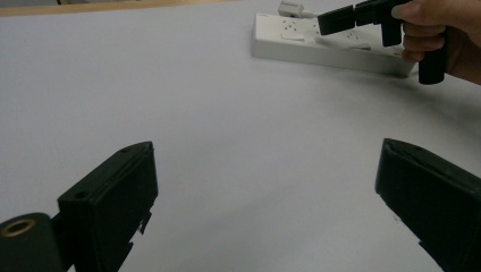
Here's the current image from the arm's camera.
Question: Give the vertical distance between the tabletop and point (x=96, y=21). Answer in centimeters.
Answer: 0 cm

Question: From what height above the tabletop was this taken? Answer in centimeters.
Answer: 16 cm

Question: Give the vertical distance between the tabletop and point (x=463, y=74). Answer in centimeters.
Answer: 3 cm

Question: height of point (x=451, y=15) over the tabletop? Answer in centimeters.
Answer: 9 cm

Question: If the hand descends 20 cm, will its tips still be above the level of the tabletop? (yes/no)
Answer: no

